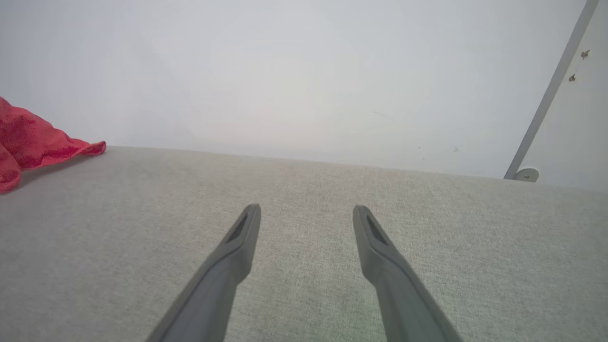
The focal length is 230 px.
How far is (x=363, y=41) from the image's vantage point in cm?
37.4

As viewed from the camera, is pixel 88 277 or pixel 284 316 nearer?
pixel 284 316

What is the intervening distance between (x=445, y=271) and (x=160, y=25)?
0.57m

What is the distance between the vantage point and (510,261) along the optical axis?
0.18 meters

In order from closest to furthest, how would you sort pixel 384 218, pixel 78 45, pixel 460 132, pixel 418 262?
pixel 418 262, pixel 384 218, pixel 460 132, pixel 78 45

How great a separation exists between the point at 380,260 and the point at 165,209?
24.5 centimetres

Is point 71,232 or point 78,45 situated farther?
point 78,45

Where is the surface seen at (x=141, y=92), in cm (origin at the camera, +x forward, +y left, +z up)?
(53.5, 37.4, 17.9)

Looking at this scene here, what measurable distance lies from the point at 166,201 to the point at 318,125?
30.9 cm

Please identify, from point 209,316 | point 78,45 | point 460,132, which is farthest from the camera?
point 78,45

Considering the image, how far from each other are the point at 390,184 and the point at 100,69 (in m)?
0.67

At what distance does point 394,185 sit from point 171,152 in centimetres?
34.4

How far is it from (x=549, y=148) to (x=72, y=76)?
107.5cm

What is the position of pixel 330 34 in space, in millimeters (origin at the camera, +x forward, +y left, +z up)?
(380, -44, 220)

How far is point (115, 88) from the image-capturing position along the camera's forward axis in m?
0.55

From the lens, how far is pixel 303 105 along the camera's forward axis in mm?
460

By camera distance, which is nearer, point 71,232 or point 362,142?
point 71,232

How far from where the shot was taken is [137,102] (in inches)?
21.78

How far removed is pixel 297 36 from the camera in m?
0.39

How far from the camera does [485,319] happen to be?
0.475ft

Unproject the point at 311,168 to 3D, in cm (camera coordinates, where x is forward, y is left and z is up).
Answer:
(31.2, -1.1, 0.2)

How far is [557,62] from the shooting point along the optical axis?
12.87 inches

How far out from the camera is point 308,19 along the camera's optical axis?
0.38 m
